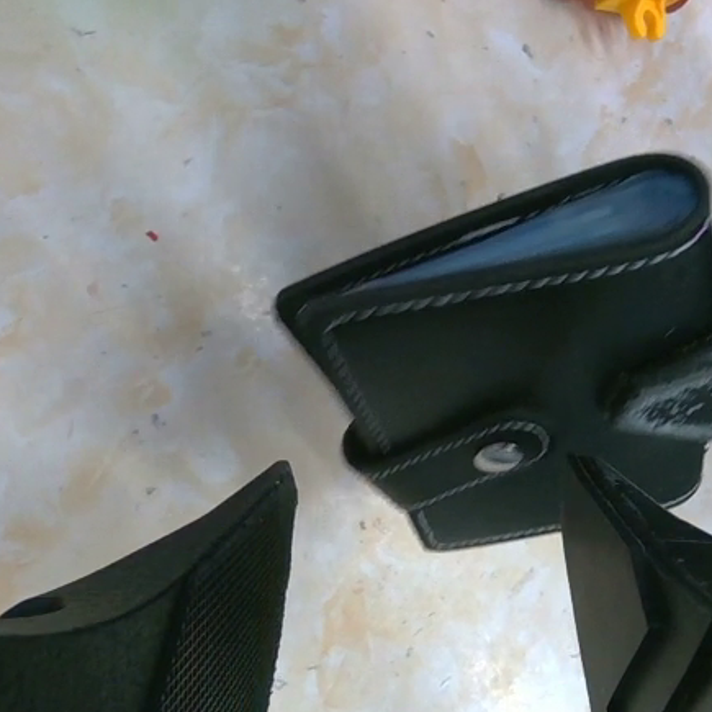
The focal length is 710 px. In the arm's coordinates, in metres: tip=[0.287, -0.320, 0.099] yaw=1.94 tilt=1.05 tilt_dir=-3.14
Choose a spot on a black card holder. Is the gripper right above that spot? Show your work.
Black card holder: at (472, 333)
Going straight down, the gripper lands at: (439, 474)
Error right in the image: about -0.014 m (measured in the arm's xy plane; from this camera angle, the point appears right of the landing spot)
Error up in the image: about 0.025 m
Image right, in the arm's axes = (cos(yaw), sin(yaw)) = (cos(1.94), sin(1.94)) = (-0.361, 0.933)
Image up, in the arm's axes = (-sin(yaw), cos(yaw)) = (-0.933, -0.361)
Move = error right * image right + error up * image up = -0.014 * (-0.361, 0.933) + 0.025 * (-0.933, -0.361) = (-0.018, -0.022) m
New position = tip + move = (0.287, -0.320) + (-0.018, -0.022) = (0.269, -0.342) m
Length of the move = sqrt((-0.018)^2 + (-0.022)^2) = 0.028 m
Lined up (within 0.02 m)? 0.028 >= 0.02, so no
